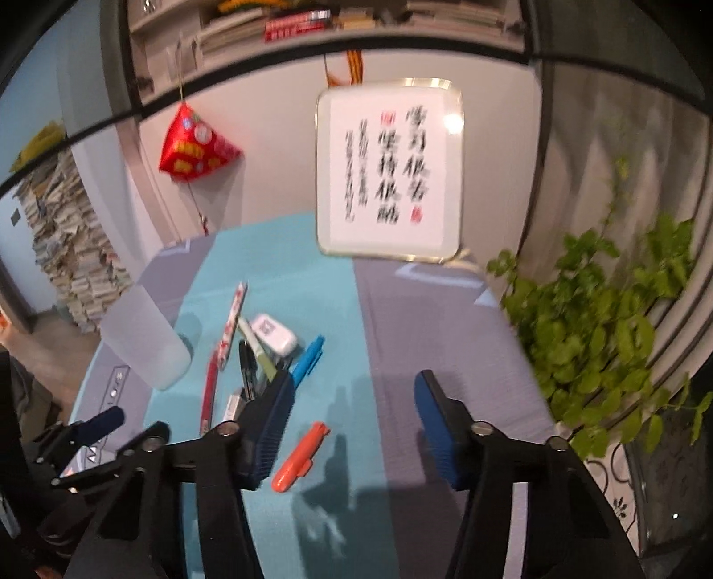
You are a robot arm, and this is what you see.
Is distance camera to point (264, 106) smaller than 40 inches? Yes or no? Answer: yes
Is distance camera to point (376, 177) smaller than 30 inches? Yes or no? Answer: yes
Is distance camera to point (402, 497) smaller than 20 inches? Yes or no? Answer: yes
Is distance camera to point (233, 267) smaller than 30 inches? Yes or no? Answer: yes
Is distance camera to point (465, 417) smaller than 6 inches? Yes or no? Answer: yes
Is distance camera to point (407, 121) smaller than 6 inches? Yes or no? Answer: no
